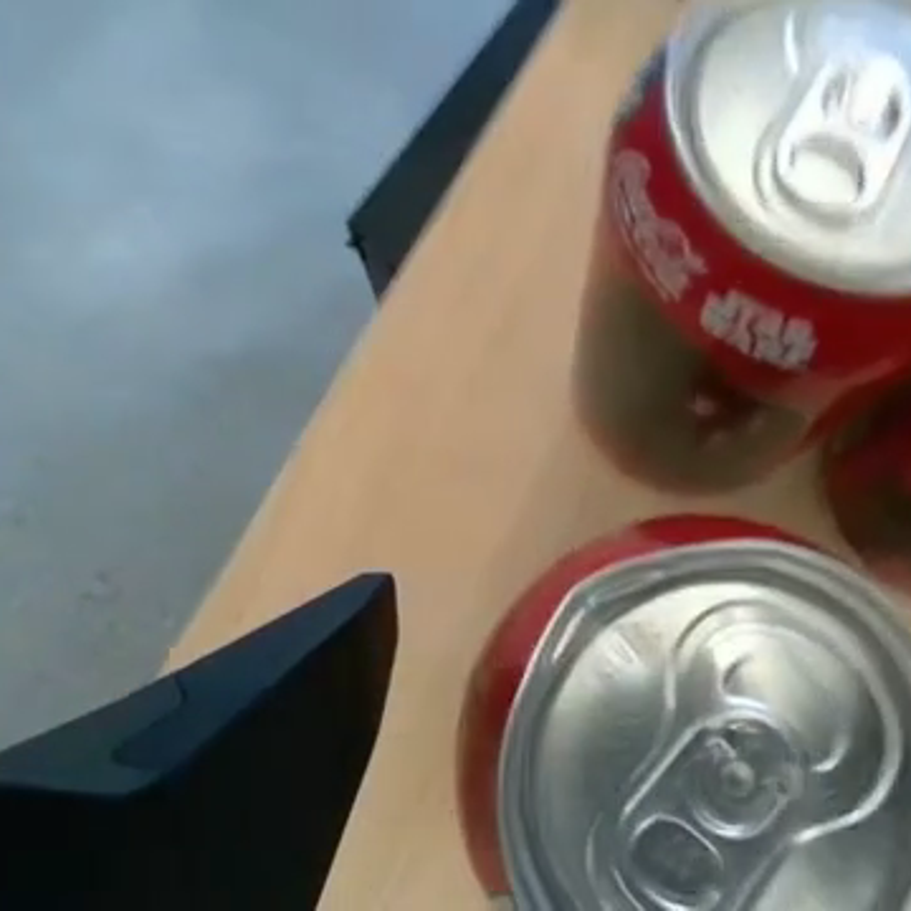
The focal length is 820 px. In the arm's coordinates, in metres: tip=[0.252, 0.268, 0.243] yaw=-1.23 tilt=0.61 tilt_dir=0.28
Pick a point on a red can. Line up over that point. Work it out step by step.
Red can: at (714, 735)
Going straight down, the gripper lands at: (657, 606)
Offset right in the image ≈ 0.004 m
Offset up in the image ≈ -0.016 m
Image right, in the arm's axes = (cos(yaw), sin(yaw)) = (cos(-1.23), sin(-1.23)) = (0.334, -0.942)
Image up, in the arm's axes = (-sin(yaw), cos(yaw)) = (0.942, 0.334)
Move = offset right · image right + offset up · image up = 0.004 · (0.334, -0.942) + (-0.016) · (0.942, 0.334) = (-0.014, -0.009) m
Target = tip + move = (0.252, 0.268) + (-0.014, -0.009) = (0.238, 0.259) m
Length of the move = √((-0.014)² + (-0.009)²) = 0.017 m
Already lined up (within 0.02 m)? 0.017 < 0.02, so yes
